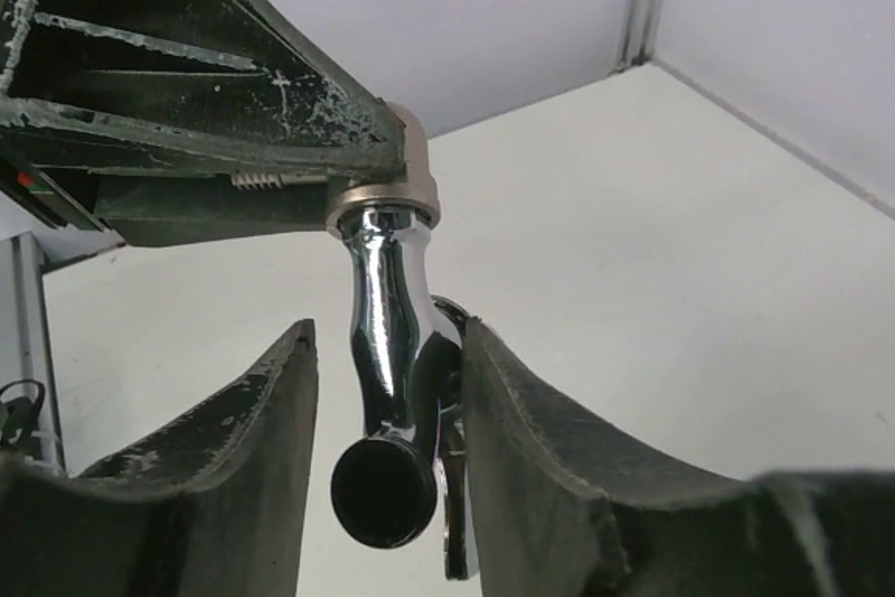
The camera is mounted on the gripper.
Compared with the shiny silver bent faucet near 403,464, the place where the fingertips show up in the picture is higher.
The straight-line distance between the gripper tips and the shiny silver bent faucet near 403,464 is 3 centimetres.
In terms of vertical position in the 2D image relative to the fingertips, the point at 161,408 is further down.
